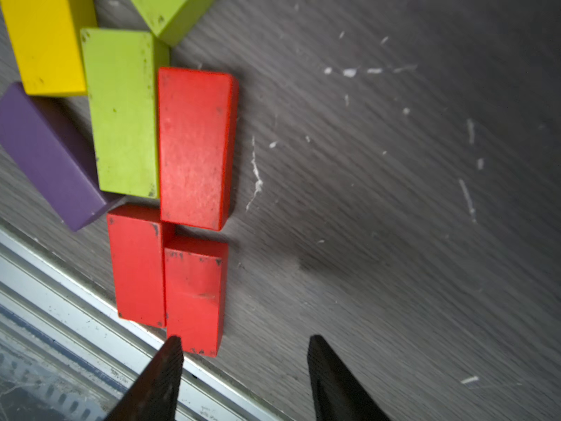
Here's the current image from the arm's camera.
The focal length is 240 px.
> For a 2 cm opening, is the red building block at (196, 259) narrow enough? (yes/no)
no
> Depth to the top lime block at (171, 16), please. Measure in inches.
approximately 3.2 in
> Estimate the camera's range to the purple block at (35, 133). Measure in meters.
approximately 0.102 m
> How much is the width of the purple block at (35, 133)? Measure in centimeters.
approximately 3.1 cm
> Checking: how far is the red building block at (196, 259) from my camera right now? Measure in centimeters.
approximately 11.1 cm
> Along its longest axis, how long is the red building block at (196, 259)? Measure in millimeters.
approximately 62 mm
